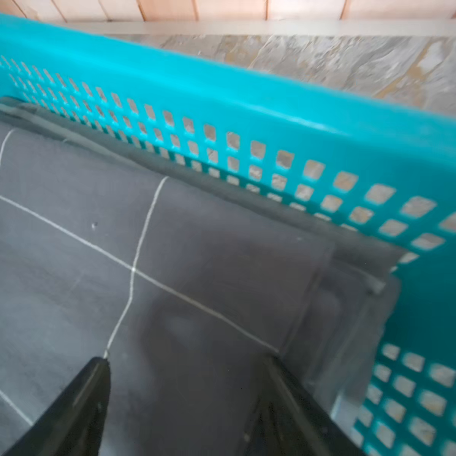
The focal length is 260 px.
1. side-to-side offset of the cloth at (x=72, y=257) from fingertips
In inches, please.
left 2.3 inches
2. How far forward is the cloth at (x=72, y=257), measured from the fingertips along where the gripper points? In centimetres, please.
4.0 centimetres
